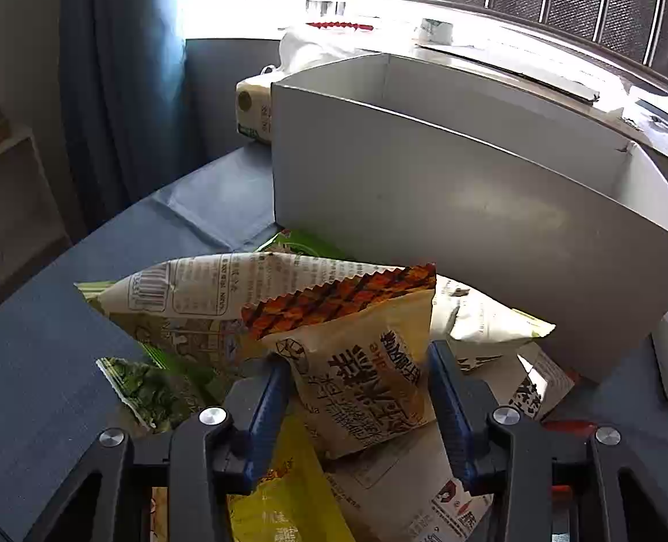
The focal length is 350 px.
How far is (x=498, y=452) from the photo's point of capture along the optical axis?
0.067 meters

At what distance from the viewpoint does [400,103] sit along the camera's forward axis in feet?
1.176

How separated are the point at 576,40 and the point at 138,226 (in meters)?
0.829

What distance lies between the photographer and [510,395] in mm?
134

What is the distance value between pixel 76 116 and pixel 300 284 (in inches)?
28.04

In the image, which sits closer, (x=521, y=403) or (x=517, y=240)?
(x=521, y=403)

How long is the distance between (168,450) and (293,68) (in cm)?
42.0

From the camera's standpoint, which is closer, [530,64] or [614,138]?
[614,138]

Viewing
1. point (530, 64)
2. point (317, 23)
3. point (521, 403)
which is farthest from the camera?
point (317, 23)

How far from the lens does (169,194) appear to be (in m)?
0.320

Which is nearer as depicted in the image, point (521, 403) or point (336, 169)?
point (521, 403)

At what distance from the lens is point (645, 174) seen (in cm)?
19.6

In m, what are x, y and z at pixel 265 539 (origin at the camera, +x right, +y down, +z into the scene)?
(-0.026, 0.096, 0.098)

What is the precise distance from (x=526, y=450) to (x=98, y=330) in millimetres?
243

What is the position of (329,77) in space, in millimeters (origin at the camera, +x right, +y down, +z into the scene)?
(-6, -165, 271)

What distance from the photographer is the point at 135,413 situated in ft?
0.425

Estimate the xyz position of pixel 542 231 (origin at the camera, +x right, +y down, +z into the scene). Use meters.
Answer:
(0.105, -0.020, 0.156)

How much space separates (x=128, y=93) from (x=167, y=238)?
39.0 centimetres

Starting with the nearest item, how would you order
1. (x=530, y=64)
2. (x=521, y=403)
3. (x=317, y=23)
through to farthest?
(x=521, y=403), (x=530, y=64), (x=317, y=23)

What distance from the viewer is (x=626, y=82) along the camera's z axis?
481mm

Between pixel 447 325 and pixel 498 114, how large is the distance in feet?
0.887

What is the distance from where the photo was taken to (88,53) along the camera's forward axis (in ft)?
1.374

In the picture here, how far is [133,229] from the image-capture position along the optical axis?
27.8cm
